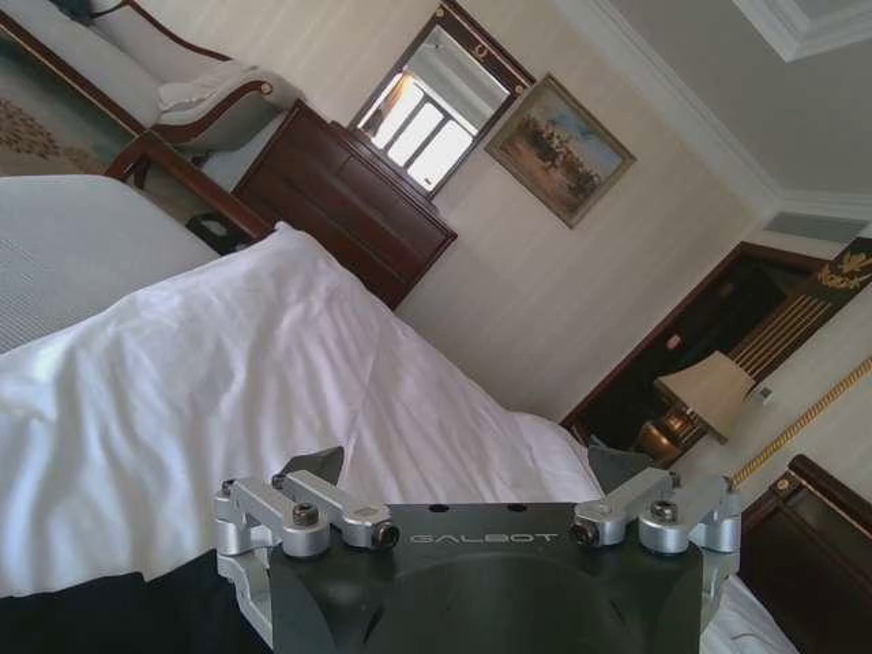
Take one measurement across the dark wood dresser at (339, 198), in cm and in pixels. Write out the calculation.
Actual size ≈ 114.4 cm
Endpoints: (266, 146), (431, 264)
Size in pixels = √((431 − 266)² + (264 − 146)²) = 203 px
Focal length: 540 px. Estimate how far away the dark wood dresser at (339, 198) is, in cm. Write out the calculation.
Distance = focal length × actual size ÷ size in pixels = 540 × 114.4 ÷ 203 = 304.3 cm
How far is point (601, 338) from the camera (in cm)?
387.0
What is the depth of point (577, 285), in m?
3.757
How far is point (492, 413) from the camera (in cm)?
168.7
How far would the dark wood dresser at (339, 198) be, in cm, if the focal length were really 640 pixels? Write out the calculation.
Distance = focal length × actual size ÷ size in pixels = 640 × 114.4 ÷ 203 = 360.7 cm
